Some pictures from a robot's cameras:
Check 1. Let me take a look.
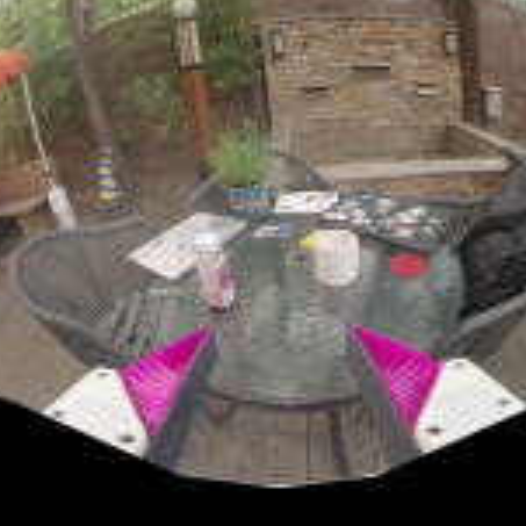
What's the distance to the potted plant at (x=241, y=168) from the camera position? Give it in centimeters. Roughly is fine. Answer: ~91 cm.
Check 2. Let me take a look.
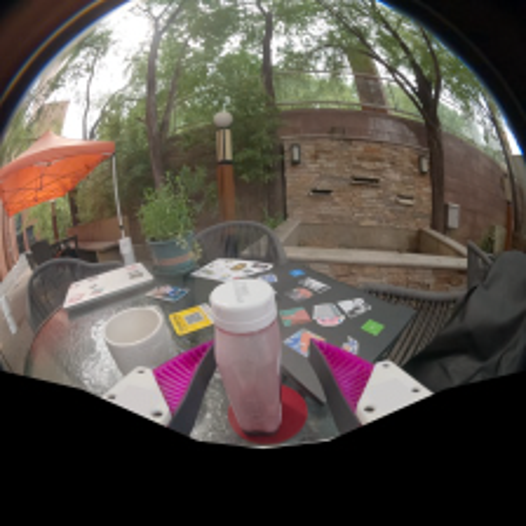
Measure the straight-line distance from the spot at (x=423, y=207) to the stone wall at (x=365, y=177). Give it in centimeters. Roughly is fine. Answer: ~120 cm.
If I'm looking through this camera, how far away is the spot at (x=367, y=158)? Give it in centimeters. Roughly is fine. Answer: ~259 cm.
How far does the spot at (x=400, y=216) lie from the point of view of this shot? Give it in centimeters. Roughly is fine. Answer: ~275 cm.
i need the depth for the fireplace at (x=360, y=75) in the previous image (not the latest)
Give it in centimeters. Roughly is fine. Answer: ~280 cm.
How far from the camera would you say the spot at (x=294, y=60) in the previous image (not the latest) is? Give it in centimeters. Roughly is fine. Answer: ~275 cm.
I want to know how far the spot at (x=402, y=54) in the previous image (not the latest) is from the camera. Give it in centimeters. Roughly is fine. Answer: ~259 cm.
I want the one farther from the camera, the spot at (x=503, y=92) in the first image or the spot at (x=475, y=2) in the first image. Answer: The spot at (x=503, y=92) in the first image.
